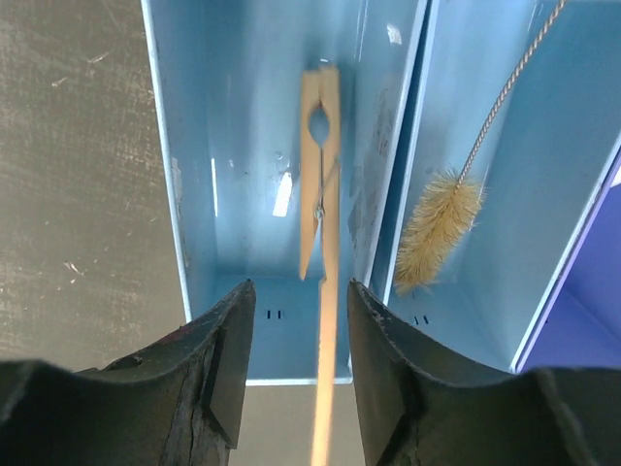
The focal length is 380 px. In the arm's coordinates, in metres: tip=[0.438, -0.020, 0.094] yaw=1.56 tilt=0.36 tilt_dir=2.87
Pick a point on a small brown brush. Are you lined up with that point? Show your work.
Small brown brush: pixel (447, 209)
Where the gripper would land: (290, 208)
Offset right in the image ~ 0.068 m
Offset up in the image ~ 0.019 m
Image right, in the arm's axes = (cos(yaw), sin(yaw)) = (cos(1.56), sin(1.56)) = (0.011, 1.000)
Image up, in the arm's axes = (-sin(yaw), cos(yaw)) = (-1.000, 0.011)
Move = offset right * image right + offset up * image up = 0.068 * (0.011, 1.000) + 0.019 * (-1.000, 0.011) = (-0.018, 0.068) m
New position = tip + move = (0.438, -0.020) + (-0.018, 0.068) = (0.420, 0.048) m
Distance to move = sqrt((-0.018)**2 + 0.068**2) = 0.070 m
Lined up (within 0.02 m)? 0.070 >= 0.02, so no
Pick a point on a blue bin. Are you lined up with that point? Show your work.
Blue bin: pixel (229, 60)
Where the gripper would land: (290, 208)
Offset right in the image ~ -0.027 m
Offset up in the image ~ 0.075 m
Image right, in the arm's axes = (cos(yaw), sin(yaw)) = (cos(1.56), sin(1.56)) = (0.011, 1.000)
Image up, in the arm's axes = (-sin(yaw), cos(yaw)) = (-1.000, 0.011)
Move = offset right * image right + offset up * image up = -0.027 * (0.011, 1.000) + 0.075 * (-1.000, 0.011) = (-0.075, -0.026) m
New position = tip + move = (0.438, -0.020) + (-0.075, -0.026) = (0.363, -0.046) m
Distance to move = sqrt((-0.075)**2 + (-0.026)**2) = 0.079 m
Lined up (within 0.02 m)? 0.079 >= 0.02, so no
